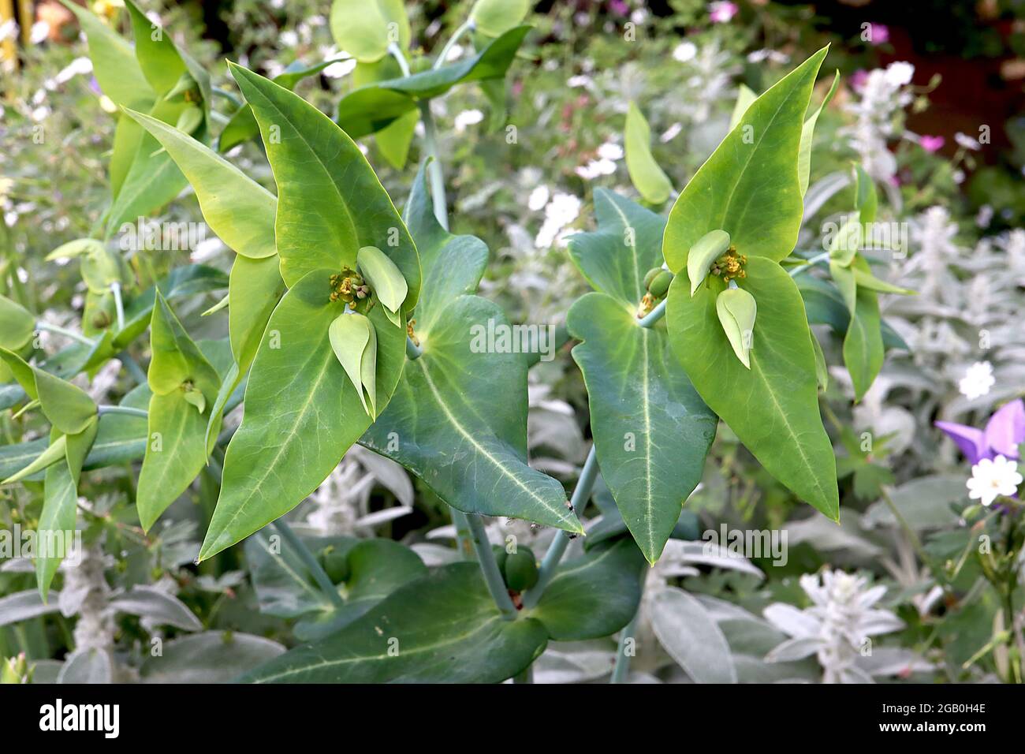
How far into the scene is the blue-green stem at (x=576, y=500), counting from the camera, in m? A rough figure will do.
~0.37 meters.
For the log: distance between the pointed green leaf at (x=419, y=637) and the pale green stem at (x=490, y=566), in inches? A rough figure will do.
~1 inch.
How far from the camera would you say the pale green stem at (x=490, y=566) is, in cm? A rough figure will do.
~37 centimeters.
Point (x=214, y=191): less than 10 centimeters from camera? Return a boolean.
False
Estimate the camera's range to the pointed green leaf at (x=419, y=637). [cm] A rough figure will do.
~37 centimeters.
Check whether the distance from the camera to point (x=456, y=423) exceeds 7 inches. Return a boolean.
True
